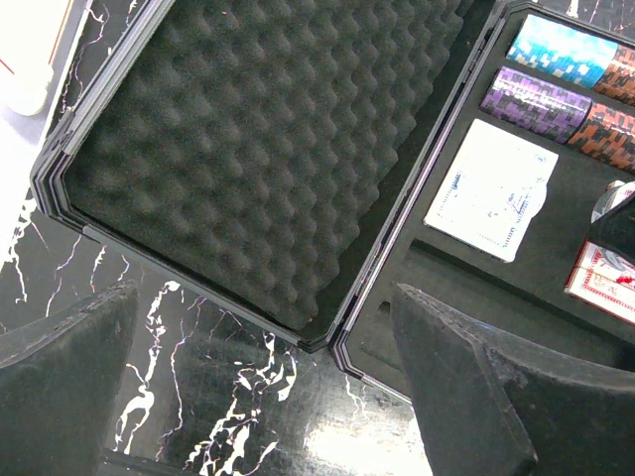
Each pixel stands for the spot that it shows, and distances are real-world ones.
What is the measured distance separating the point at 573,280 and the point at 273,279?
208 millimetres

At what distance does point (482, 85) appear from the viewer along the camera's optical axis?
35.3 centimetres

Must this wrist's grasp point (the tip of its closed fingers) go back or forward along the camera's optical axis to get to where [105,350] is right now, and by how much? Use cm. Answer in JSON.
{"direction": "back", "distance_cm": 3.2}

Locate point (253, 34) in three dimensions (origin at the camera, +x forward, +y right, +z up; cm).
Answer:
(24.4, -3.7, 11.7)

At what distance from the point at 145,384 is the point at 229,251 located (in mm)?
167

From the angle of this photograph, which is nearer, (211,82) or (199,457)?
(211,82)

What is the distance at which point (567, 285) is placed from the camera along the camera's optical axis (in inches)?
12.48

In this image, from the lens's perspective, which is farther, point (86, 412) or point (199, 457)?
point (199, 457)

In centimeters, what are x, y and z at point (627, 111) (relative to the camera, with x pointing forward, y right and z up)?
(34.6, 23.0, 9.4)

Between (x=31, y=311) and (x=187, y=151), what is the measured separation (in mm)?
246

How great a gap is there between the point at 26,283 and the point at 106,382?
1.027 ft

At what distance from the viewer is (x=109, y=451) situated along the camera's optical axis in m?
0.331

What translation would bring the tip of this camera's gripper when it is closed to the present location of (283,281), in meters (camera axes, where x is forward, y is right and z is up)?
(0.145, -0.005, -0.010)

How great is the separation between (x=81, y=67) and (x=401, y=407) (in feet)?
1.415

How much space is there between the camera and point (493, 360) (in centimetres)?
8.7

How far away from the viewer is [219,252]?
25.6 cm

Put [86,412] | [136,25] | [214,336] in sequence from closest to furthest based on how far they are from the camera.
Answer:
[86,412], [136,25], [214,336]

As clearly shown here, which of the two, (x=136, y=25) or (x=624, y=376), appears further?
(x=136, y=25)

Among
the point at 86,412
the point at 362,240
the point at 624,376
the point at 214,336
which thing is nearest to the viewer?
the point at 624,376

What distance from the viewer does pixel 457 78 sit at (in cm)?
34.8

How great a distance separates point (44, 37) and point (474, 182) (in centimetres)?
39.5

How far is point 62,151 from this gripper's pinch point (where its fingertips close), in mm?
108

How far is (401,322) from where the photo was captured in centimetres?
14.5

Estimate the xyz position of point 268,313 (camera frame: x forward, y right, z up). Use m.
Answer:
(0.289, -0.034, -0.051)

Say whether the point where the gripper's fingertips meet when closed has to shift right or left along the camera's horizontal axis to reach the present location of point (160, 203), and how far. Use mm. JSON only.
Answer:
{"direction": "left", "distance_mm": 66}

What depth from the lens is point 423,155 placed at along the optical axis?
1.095 feet

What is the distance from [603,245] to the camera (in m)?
0.292
